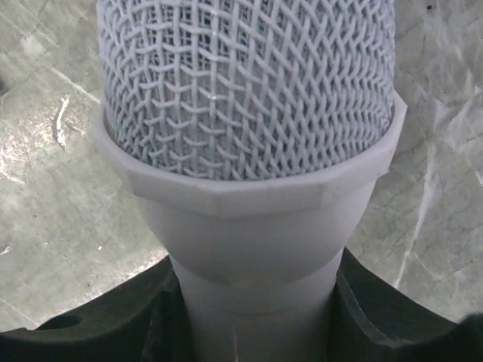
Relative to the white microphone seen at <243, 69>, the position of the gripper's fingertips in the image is lower.
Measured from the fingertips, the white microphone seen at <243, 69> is 0.092 metres away.
